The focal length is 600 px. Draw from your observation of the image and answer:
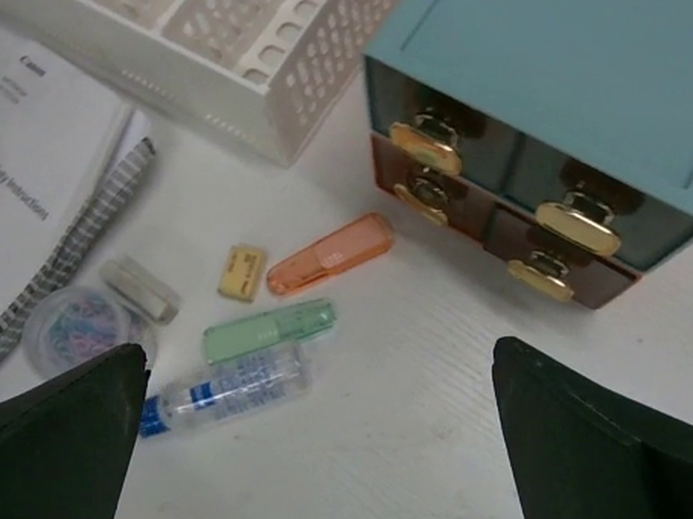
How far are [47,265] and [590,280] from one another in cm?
33.1

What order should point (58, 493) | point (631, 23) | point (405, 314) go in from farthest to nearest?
point (405, 314)
point (631, 23)
point (58, 493)

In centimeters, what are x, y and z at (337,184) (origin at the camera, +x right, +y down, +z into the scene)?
(-0.6, -5.1, 41.4)

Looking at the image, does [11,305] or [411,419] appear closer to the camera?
[411,419]

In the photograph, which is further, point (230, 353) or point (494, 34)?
point (230, 353)

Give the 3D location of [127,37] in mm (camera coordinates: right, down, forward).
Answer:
(-135, -137, 370)

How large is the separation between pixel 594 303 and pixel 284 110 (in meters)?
0.221

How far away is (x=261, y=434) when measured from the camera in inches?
14.39

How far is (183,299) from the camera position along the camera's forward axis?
399 millimetres

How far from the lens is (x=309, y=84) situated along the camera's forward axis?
0.387m

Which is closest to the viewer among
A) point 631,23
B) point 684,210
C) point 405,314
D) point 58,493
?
point 58,493

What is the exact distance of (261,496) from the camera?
0.354 meters

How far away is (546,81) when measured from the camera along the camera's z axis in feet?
0.852

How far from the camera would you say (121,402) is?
13.2cm

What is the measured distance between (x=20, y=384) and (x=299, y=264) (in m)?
0.201

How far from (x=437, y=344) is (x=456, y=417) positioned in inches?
1.79

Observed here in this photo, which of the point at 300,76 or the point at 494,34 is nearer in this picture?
the point at 494,34

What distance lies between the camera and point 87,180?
41.2 centimetres

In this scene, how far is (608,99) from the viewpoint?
0.255 meters

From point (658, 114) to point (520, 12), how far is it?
0.075 metres

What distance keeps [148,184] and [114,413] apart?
0.328 m

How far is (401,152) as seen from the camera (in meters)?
0.340

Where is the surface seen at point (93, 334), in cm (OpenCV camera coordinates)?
(-14.9, 4.4, 35.1)
